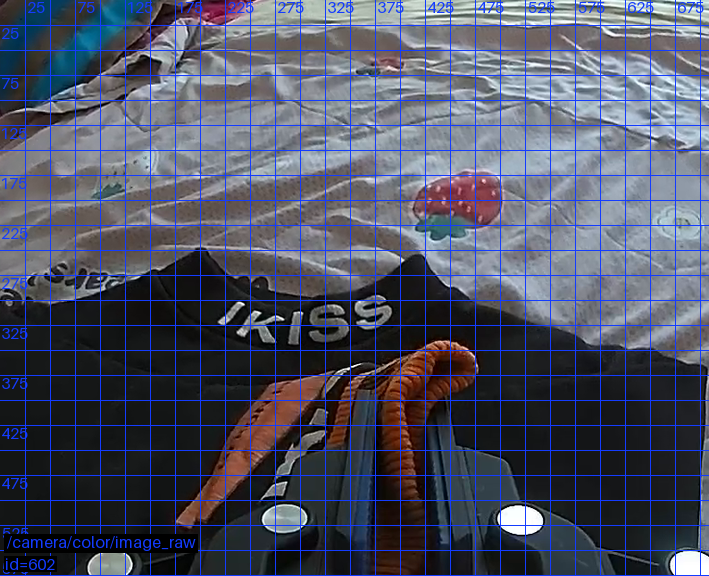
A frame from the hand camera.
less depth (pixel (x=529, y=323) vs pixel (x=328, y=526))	Pixel (x=328, y=526)
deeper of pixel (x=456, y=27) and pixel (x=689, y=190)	Pixel (x=456, y=27)
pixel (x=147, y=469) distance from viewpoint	8.6 inches
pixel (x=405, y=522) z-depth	3.6 inches
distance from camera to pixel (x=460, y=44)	22.7 inches
